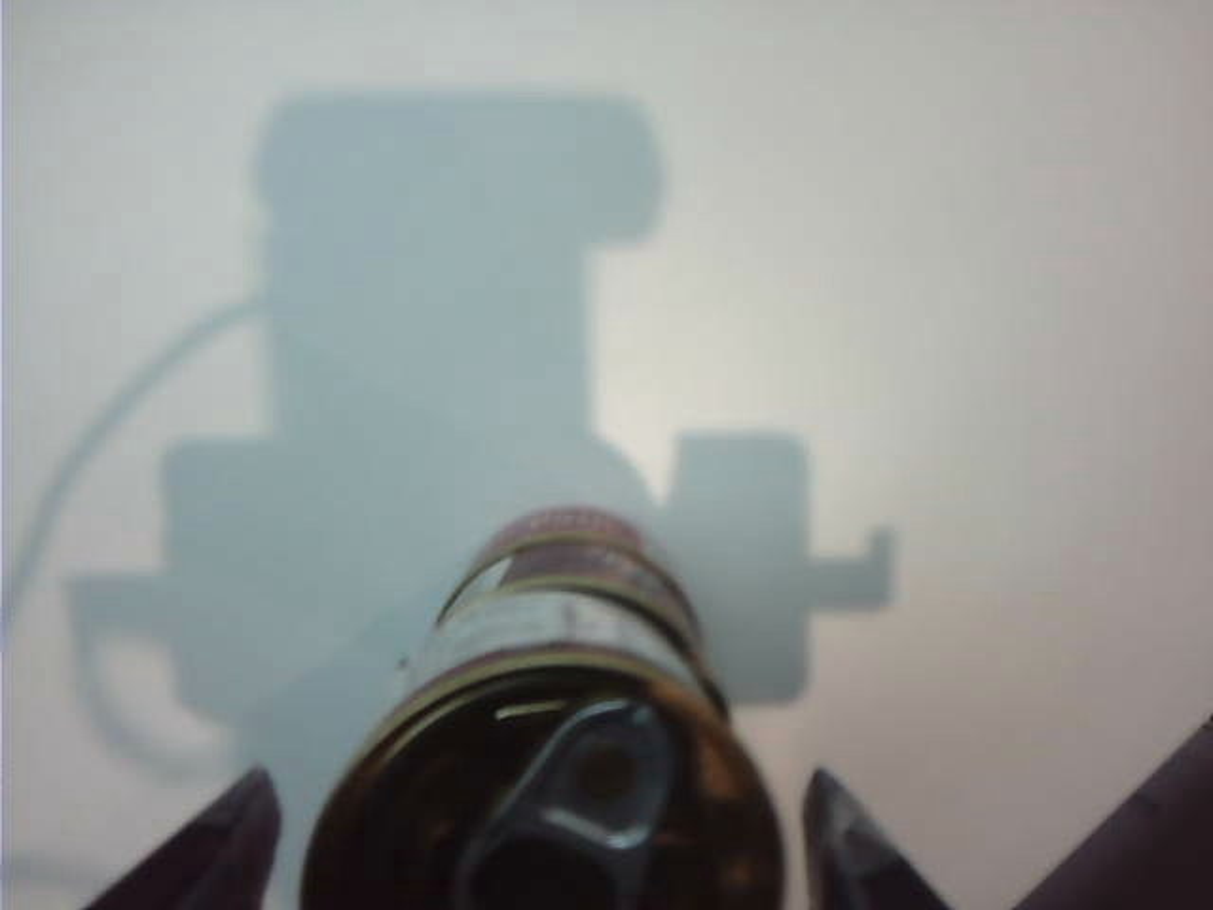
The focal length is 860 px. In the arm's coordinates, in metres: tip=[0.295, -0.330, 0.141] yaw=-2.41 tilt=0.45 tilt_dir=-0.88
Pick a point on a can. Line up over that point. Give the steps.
Can: at (558, 763)
Where the gripper would land: (538, 802)
Error right in the picture ≈ 0.003 m
Error up in the picture ≈ 0.006 m
Picture right, in the arm's axes = (cos(yaw), sin(yaw)) = (cos(-2.41), sin(-2.41)) = (-0.744, -0.668)
Picture up, in the arm's axes = (-sin(yaw), cos(yaw)) = (0.668, -0.744)
Move = error right * picture right + error up * picture up = 0.003 * (-0.744, -0.668) + 0.006 * (0.668, -0.744) = (0.002, -0.006) m
New position = tip + move = (0.295, -0.330) + (0.002, -0.006) = (0.297, -0.336) m
Distance to move = sqrt(0.002^2 + (-0.006)^2) = 0.006 m
Already lined up (within 0.02 m)? 0.006 < 0.02, so yes
